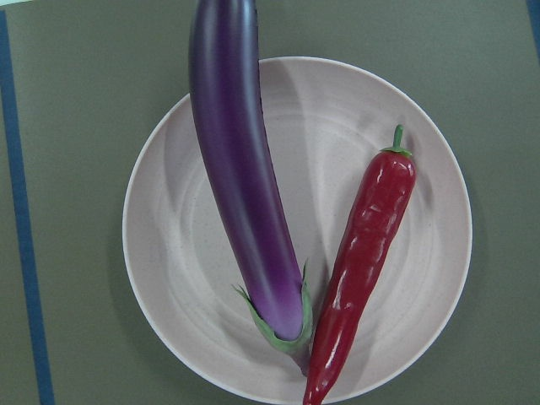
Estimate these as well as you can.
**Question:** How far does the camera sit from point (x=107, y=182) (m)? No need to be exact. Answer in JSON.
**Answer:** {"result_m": 0.28}

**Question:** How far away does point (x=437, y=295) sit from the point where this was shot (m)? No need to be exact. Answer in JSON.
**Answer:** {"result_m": 0.27}

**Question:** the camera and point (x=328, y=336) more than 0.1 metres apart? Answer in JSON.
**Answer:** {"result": true}

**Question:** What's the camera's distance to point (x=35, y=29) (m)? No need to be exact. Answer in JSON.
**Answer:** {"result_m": 0.29}

